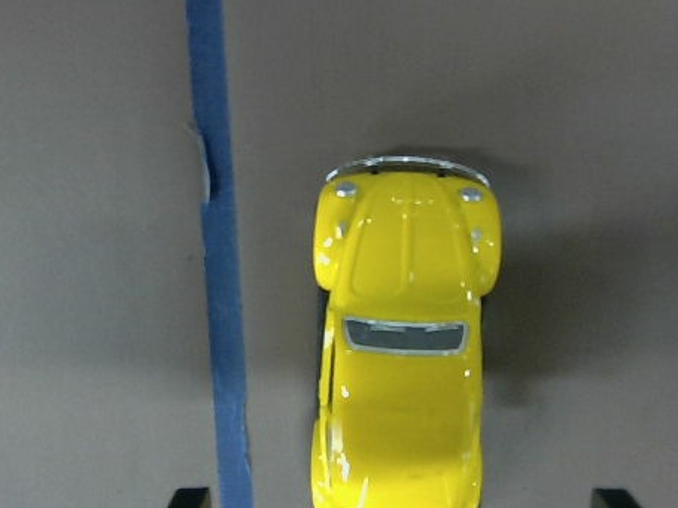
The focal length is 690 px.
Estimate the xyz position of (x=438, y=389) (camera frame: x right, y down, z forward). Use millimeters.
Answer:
(24, 32, 163)

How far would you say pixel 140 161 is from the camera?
195mm

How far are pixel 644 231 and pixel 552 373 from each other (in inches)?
1.87

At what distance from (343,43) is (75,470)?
150 mm

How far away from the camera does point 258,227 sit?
196mm

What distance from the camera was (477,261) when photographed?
0.17 m

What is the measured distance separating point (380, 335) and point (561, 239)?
2.52 inches

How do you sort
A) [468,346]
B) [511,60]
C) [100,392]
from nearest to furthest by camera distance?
[468,346] → [511,60] → [100,392]

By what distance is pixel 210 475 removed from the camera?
0.688 ft

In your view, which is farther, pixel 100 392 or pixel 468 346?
pixel 100 392

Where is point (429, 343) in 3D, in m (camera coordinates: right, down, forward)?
(0.022, 0.021, 0.163)

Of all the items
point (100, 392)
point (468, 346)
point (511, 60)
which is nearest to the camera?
point (468, 346)

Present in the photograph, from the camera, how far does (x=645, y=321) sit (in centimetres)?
19.6

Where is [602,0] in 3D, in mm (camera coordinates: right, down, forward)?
(69, -67, 182)

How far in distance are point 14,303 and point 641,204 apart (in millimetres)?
182

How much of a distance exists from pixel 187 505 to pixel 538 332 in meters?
0.11

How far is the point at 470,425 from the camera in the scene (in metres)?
0.17

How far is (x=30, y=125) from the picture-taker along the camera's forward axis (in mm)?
195

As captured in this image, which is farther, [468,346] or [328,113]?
[328,113]

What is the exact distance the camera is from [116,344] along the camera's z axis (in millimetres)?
204

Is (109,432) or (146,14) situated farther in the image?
(109,432)

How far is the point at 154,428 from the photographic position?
208 millimetres

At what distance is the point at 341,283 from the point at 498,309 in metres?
0.05
